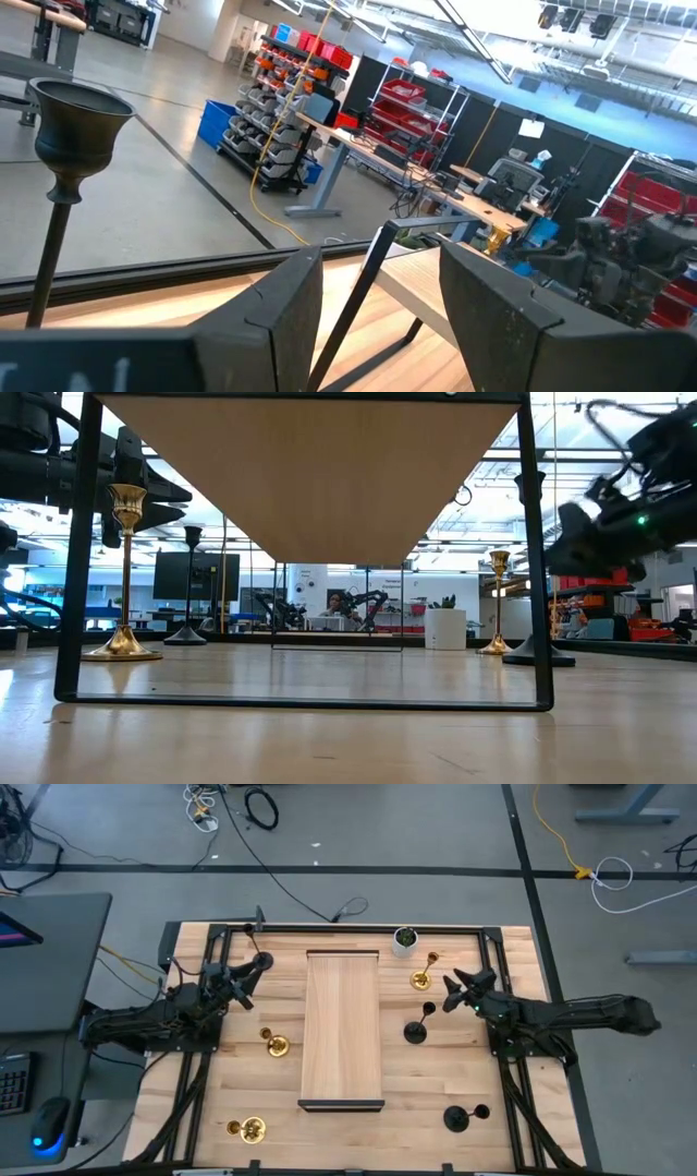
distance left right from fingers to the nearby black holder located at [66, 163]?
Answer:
left by 4.6 inches
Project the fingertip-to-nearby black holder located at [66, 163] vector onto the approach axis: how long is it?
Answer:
1.2 inches
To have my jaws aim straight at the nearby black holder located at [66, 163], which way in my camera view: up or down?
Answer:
up
